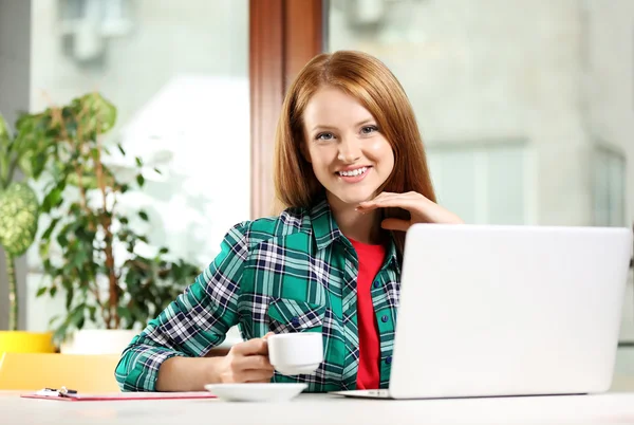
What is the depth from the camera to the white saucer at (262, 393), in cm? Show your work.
Edges: (206, 388), (306, 388)
True span across the view ~ 11.5 cm
Span in pixels = 306 - 206 = 100 px
Focal length ~ 1360 px
Distance = focal length * true span / span in pixels = 1360 * 11.5 / 100 = 156.4 cm
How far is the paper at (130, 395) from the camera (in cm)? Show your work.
Edges: (21, 394), (215, 398)
True span across the view ~ 24.2 cm
Span in pixels = sqrt((215 - 21)**2 + (398 - 394)**2) = 194 px
Distance = focal length * true span / span in pixels = 1360 * 24.2 / 194 = 169.6 cm
